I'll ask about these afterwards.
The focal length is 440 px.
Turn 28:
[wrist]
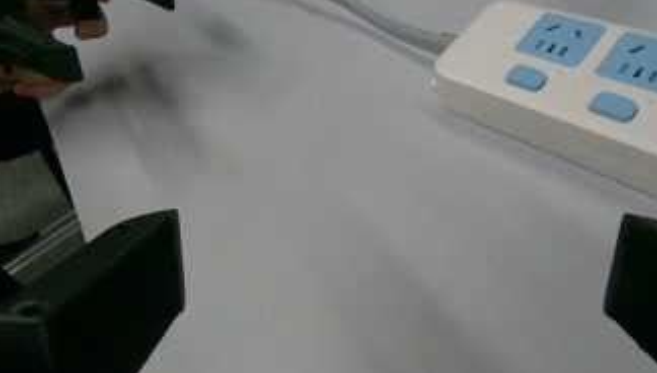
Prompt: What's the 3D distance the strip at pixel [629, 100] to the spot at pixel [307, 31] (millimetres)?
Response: 232 mm

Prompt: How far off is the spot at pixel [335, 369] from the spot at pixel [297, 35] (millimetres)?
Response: 252 mm

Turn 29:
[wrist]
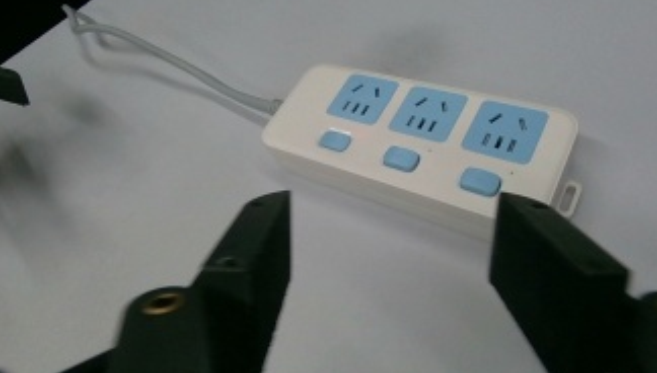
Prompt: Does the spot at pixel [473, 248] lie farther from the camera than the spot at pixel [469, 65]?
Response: no

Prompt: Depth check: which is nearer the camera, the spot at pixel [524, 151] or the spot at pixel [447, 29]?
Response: the spot at pixel [524, 151]

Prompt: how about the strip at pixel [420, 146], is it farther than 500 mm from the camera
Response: no

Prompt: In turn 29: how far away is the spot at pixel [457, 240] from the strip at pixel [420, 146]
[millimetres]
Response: 52 mm

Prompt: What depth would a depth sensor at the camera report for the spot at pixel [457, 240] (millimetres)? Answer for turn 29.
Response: 223 mm

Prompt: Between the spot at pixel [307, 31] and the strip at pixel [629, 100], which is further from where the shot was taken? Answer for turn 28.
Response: the spot at pixel [307, 31]

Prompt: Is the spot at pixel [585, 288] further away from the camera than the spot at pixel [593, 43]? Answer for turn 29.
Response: no

